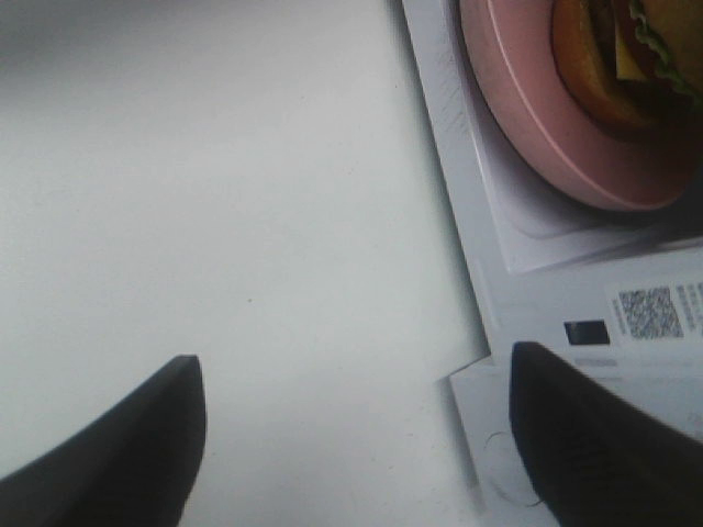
How far to the left or right of where the gripper is pointing is the QR label at pixel (648, 313)? Use centimeters. No need to be exact. Don't use digits.
eleven centimetres right
how much sideways and how much vertical for the gripper to target the burger at pixel (627, 55)
Use centimeters. No need to be exact. Don't use digits.
fifteen centimetres right / seven centimetres up
How far must the end effector move forward until its tips are level with the burger at pixel (627, 55)? Use centimeters. No need to be exact. Don't use digits.
twenty-two centimetres
For this image, determine the depth of the QR label at pixel (648, 313). Use centimeters. No need to be exact. Don't use digits.
twenty-one centimetres
Tell me the along-axis distance from the gripper's tips to the plate at pixel (527, 110). Use centimeters. No need to be exact. Don't use digits.
seventeen centimetres
